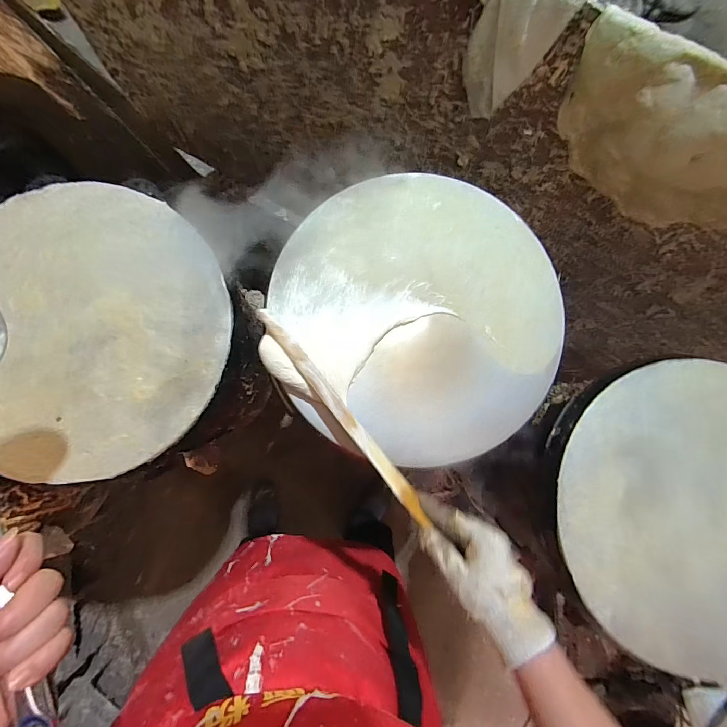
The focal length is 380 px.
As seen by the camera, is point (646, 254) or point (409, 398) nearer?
point (409, 398)

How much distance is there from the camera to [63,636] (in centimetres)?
24.4

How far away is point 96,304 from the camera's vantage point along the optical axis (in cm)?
49.0

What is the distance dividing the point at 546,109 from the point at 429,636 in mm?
1558

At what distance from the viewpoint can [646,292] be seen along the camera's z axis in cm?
73.7

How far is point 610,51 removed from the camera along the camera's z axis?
424mm

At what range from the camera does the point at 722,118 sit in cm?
43.0

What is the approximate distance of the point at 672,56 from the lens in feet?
1.342

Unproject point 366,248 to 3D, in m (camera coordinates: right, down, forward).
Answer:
(0.004, -0.150, 0.495)

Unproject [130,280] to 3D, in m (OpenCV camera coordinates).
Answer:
(-0.303, -0.108, 0.492)

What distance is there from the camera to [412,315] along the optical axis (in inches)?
18.97

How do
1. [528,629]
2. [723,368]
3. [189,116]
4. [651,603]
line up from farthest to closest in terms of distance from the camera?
[189,116], [723,368], [651,603], [528,629]

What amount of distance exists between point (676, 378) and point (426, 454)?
344mm

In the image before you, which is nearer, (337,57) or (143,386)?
(143,386)

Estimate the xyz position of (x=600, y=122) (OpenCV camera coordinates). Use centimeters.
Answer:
(30.3, -30.9, 48.5)

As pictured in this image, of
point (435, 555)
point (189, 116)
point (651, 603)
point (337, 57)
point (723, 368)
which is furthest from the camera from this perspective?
point (189, 116)

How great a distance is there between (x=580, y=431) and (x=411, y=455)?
0.726ft

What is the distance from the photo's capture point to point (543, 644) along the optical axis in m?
0.342

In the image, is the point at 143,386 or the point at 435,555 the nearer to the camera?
the point at 435,555

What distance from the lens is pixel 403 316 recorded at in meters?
0.482

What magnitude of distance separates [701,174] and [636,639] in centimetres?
58.7

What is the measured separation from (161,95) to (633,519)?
4.699 feet

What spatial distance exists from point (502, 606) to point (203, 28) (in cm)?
108.0
